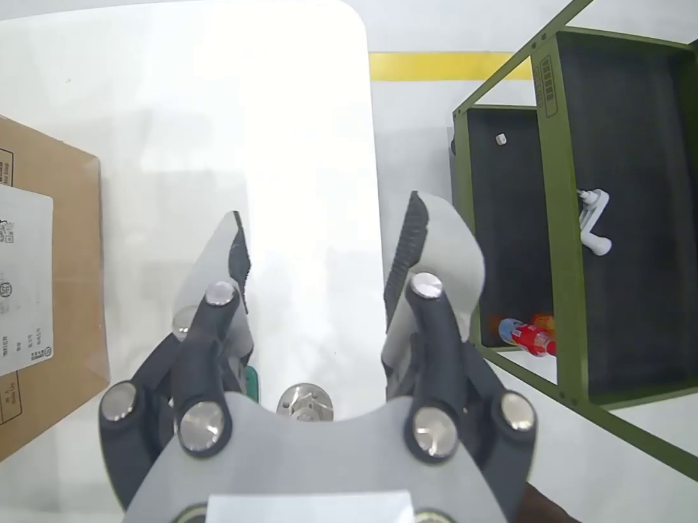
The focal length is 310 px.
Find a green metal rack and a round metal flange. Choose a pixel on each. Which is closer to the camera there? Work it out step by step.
Green metal rack: at (623, 122), depth ≈ 54.8 cm
Round metal flange: at (307, 402), depth ≈ 28.8 cm
Comparison: 28.8 < 54.8
Closer to the camera: round metal flange
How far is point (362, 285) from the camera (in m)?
0.314
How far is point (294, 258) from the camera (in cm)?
31.4
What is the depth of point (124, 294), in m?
0.305
